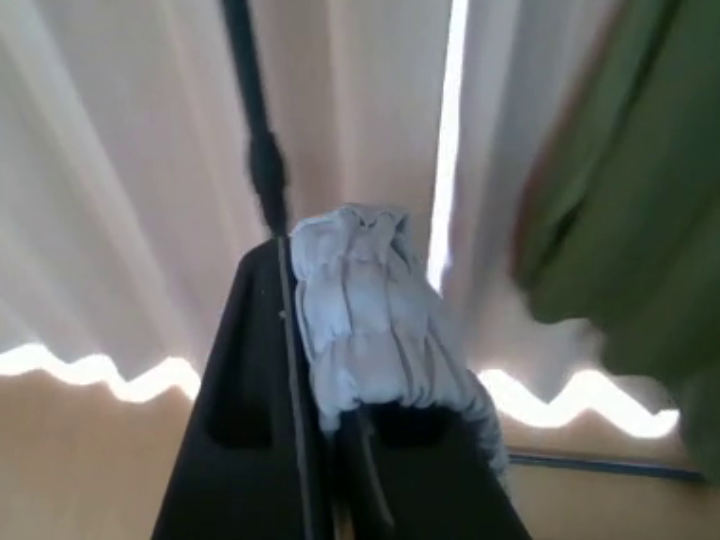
- what is distance of pixel (x=97, y=275) to the camera
(in cm) Roughly is fine.
- Pixel (x=97, y=275) sits about 105 cm away.
- From this vantage point, how far off is pixel (x=135, y=535), in cm? Roughly is fine.
- Maybe 116 cm.
- How much greater is the camera distance to pixel (x=27, y=389) than to pixel (x=686, y=211), in cm? Roughly is fine.
- Around 72 cm, I think.
- Give me the range from the camera to pixel (x=254, y=110). (in cm) Roughly is fine.
- 47 cm or so.
- Along the viewing direction, how far away is pixel (x=216, y=65), in cm? Roughly is fine.
- 68 cm or so.
- What's the z-distance of pixel (x=578, y=38) from the camera, in cm? Roughly is fine.
- Roughly 62 cm from the viewpoint.
- Now find how far pixel (x=254, y=110) is from pixel (x=97, y=275). (in cm) Roughly is fine.
- Somewhere around 71 cm.
- I'm wondering how far pixel (x=27, y=389) is from pixel (x=135, y=535). (in cm) Roughly is fine.
- Just about 45 cm.
